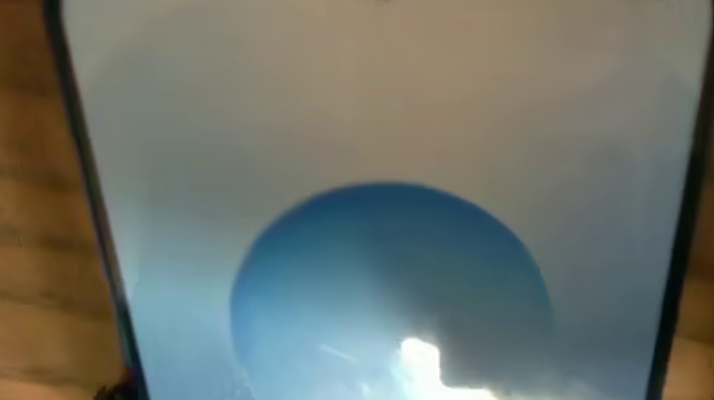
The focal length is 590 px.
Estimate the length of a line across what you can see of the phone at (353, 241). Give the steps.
Real span ≈ 8.0 cm
Endpoints: (99, 241), (687, 241)
Apparent span = 687 − 99 = 588 px
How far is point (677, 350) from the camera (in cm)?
8.8
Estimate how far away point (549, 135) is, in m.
0.070
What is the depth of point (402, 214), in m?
0.072
